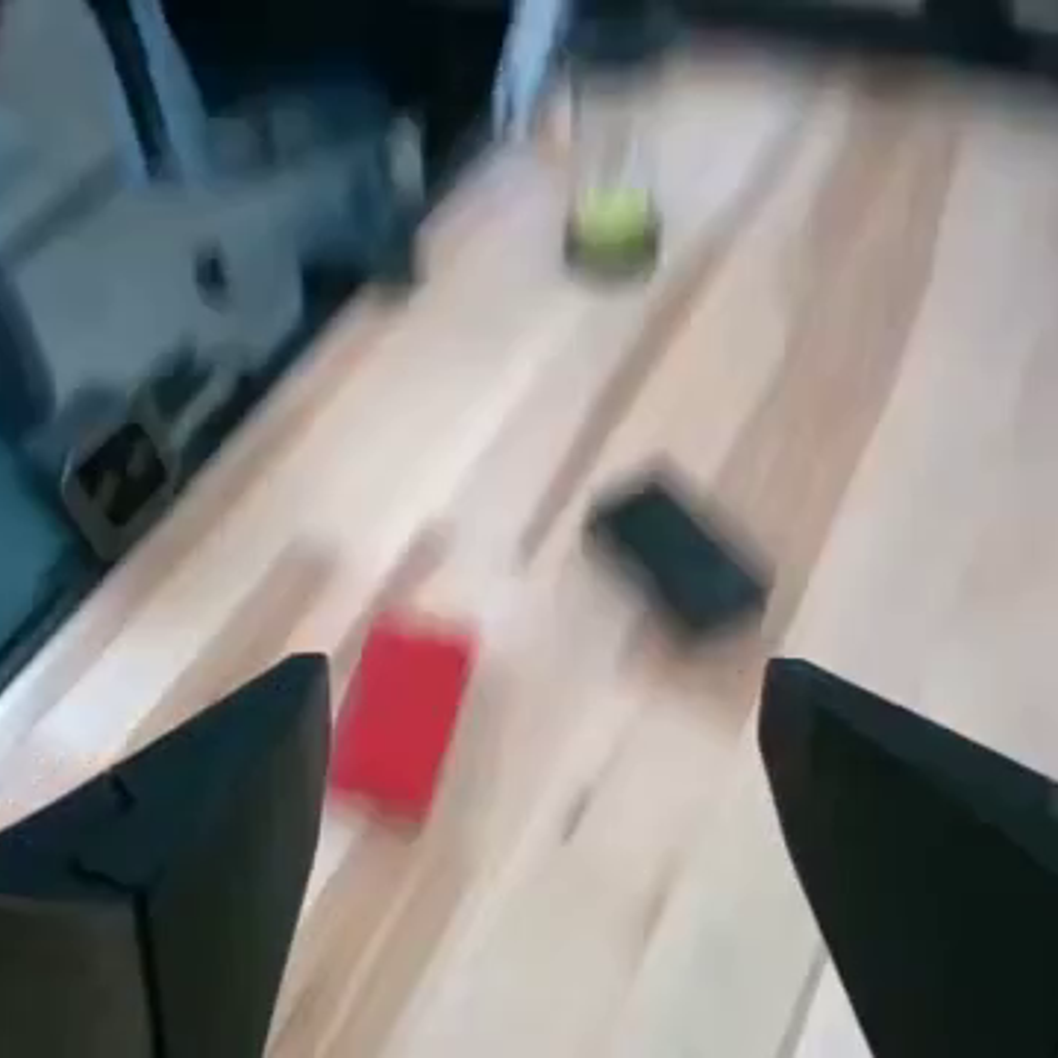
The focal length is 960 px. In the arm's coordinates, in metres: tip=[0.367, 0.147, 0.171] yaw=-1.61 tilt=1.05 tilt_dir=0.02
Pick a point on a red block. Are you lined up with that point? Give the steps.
Red block: at (401, 715)
Where the gripper would land, going straight down: (569, 1056)
Error right in the picture ≈ -0.046 m
Error up in the picture ≈ 0.093 m
Picture right, in the arm's axes = (cos(yaw), sin(yaw)) = (cos(-1.61), sin(-1.61)) = (-0.039, -0.999)
Picture up, in the arm's axes = (-sin(yaw), cos(yaw)) = (0.999, -0.039)
Move = error right * picture right + error up * picture up = -0.046 * (-0.039, -0.999) + 0.093 * (0.999, -0.039) = (0.095, 0.042) m
New position = tip + move = (0.367, 0.147) + (0.095, 0.042) = (0.462, 0.189) m
Length of the move = sqrt(0.095^2 + 0.042^2) = 0.104 m
Lined up (within 0.02 m)? 0.104 >= 0.02, so no
